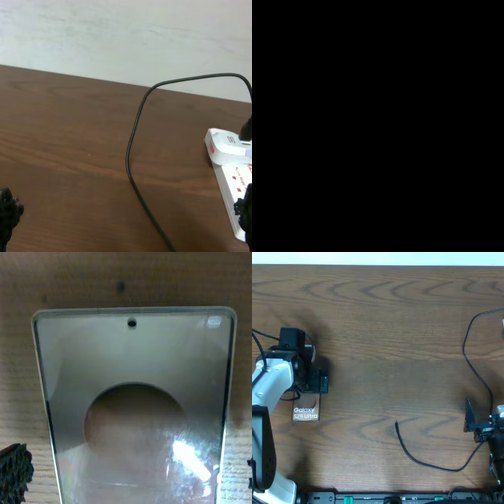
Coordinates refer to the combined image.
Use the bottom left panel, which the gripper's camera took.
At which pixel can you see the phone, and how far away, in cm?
[132,406], 9.8 cm

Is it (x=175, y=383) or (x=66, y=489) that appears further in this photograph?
(x=66, y=489)

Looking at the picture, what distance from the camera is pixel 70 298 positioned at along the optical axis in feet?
0.306

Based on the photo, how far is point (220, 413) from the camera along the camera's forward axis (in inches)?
3.71

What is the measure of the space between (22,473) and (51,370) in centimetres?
4.2

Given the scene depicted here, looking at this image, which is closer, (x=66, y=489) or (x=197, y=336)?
(x=197, y=336)

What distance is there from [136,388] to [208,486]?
62mm

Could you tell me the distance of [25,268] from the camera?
9.1cm

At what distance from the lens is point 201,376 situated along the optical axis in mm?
90

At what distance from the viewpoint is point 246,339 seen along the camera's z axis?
9.2 centimetres

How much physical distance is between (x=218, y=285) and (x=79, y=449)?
92 mm

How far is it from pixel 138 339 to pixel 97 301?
2.3cm

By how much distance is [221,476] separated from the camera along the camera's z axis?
0.357ft

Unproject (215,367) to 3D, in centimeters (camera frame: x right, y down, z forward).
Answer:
(3.6, -0.4, 8.8)

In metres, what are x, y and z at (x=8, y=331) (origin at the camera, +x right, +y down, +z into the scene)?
(-0.049, -0.019, 0.099)

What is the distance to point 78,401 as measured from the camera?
99mm

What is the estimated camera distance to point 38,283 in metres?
0.092
